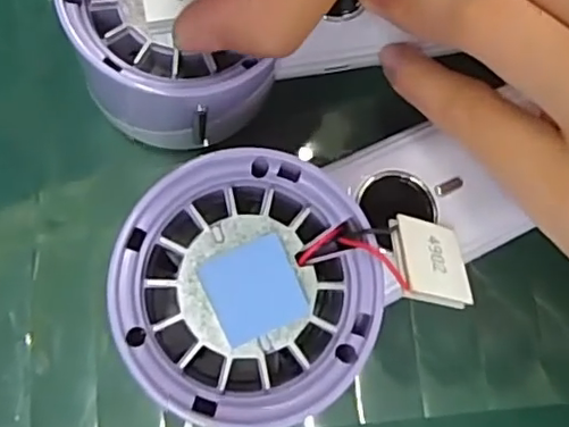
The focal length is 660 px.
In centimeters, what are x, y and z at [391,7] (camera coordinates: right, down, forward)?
(3.0, -5.9, 18.2)

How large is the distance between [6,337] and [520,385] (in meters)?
0.165

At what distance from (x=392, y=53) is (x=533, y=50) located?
50mm

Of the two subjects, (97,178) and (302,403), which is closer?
(302,403)

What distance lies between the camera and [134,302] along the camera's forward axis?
159mm

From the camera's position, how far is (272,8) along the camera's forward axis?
0.149 meters

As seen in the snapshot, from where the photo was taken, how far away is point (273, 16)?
0.491ft

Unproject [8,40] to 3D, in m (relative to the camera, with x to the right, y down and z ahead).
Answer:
(-0.099, -0.062, 0.230)

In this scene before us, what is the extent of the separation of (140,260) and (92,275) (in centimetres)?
7.2

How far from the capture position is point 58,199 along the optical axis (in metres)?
0.227

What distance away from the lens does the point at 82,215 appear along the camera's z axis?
22.7cm

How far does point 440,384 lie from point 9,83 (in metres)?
0.178

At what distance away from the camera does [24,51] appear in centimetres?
23.0

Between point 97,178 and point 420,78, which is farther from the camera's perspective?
point 97,178

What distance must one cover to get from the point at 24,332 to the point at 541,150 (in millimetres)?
166

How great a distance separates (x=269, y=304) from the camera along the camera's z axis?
0.164m

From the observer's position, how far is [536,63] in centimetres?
14.8

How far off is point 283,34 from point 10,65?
0.124 m

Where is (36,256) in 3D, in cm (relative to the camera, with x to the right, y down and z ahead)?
(-8.2, 1.3, 22.5)

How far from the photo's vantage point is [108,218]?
0.744ft

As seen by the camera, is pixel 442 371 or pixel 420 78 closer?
pixel 420 78
